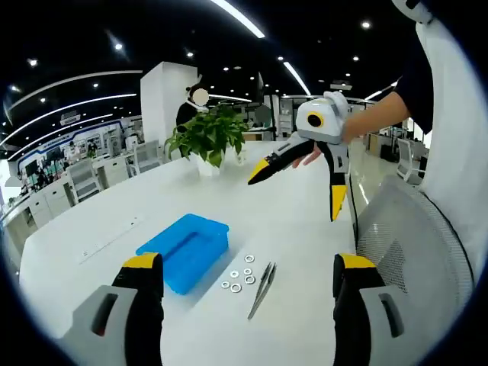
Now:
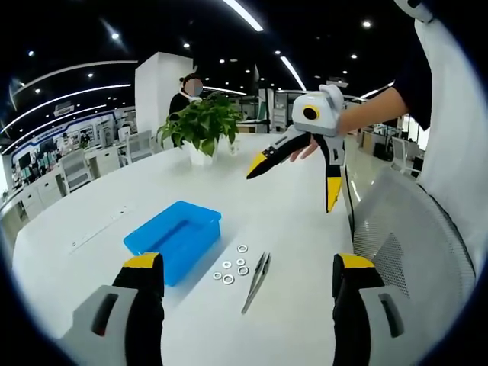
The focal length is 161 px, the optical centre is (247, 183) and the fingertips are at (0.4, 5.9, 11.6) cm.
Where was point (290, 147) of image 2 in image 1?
[293, 154]
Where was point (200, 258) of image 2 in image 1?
[209, 268]
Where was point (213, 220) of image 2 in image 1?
[221, 232]
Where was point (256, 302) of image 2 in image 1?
[261, 309]
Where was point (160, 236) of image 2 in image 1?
[170, 248]
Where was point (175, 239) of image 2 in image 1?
[185, 251]
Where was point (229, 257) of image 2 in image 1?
[237, 267]
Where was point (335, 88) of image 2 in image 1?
[339, 94]
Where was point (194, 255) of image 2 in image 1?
[203, 265]
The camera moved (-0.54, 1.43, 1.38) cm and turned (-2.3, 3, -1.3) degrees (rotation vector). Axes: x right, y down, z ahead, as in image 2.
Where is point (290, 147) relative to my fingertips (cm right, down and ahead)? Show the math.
Match in image 1: (293, 154)
Lens distortion: small
Without the rotation = (293, 154) rotated by (2.3, -3, 1.3) degrees = (285, 149)
Shift in x = 285 - 290 = -5 px, too small to triangulate
Estimated depth ≈ 26.7 cm
Right of the camera ≈ 7.4 cm
Down from the camera ≈ -6.2 cm
From the fingertips = (right, down, depth) - fingertips = (7.4, -6.2, 26.7) - (0.4, 5.9, 11.6) = (7.0, -12.1, 15.1) cm
Between the fingers? no
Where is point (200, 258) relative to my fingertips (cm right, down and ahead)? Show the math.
Match in image 1: (209, 268)
Lens distortion: too large to triangulate
Estimated depth ≈ 25.9 cm
Right of the camera ≈ -8.5 cm
Down from the camera ≈ 13.4 cm
From the fingertips = (right, down, depth) - fingertips = (-8.5, 13.4, 25.9) - (0.4, 5.9, 11.6) = (-8.9, 7.5, 14.3) cm
Between the fingers? no
